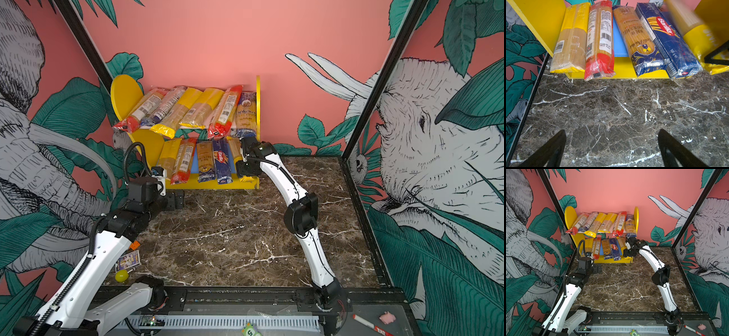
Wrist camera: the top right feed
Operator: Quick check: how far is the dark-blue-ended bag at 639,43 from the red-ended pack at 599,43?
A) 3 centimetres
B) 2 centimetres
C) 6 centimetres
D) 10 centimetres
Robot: D
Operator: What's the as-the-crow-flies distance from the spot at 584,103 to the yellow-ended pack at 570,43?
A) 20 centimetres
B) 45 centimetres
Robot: A
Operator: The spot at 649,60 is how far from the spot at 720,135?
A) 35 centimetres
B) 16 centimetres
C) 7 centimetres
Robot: A
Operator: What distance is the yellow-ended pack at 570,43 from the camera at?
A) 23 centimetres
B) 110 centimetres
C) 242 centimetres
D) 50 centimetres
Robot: A
